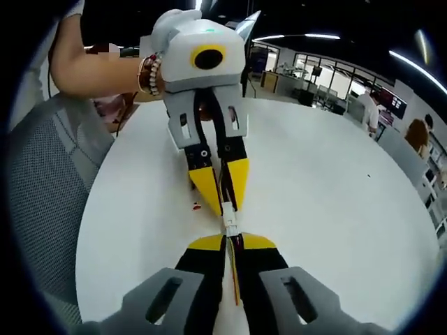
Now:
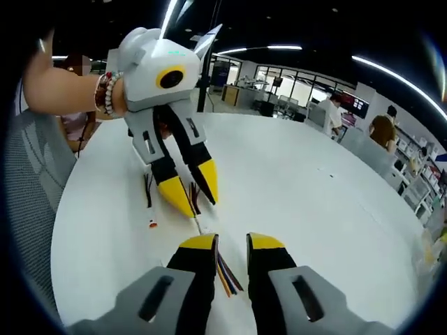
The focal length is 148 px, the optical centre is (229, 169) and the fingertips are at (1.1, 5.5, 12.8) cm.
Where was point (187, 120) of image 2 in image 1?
[229, 108]
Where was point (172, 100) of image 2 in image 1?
[214, 85]
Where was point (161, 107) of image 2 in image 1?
[203, 90]
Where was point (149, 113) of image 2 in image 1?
[189, 95]
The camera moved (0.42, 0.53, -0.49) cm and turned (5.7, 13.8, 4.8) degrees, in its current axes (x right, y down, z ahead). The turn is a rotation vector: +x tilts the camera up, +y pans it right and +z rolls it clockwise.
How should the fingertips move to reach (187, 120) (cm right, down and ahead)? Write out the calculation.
In image 1: (229, 108)
Lens distortion: small
Without the rotation = (229, 108) rotated by (-5.7, -13.8, -4.8) degrees = (189, 125)
Disparity in y = 125 − 120 = 5 px, too small to triangulate
Depth ≈ 16.2 cm
Right of the camera ≈ -4.9 cm
Down from the camera ≈ -5.8 cm
From the fingertips = (right, down, depth) − fingertips = (-4.9, -5.8, 16.2) − (1.1, 5.5, 12.8) = (-6.0, -11.3, 3.4) cm
Would closing now pinch that exact spot? no
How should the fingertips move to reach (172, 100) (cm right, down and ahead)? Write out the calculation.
In image 1: (214, 85)
Lens distortion: too large to triangulate
Depth ≈ 14.5 cm
Right of the camera ≈ -6.3 cm
Down from the camera ≈ -7.8 cm
From the fingertips = (right, down, depth) − fingertips = (-6.3, -7.8, 14.5) − (1.1, 5.5, 12.8) = (-7.4, -13.3, 1.7) cm
Would closing now pinch that exact spot? no
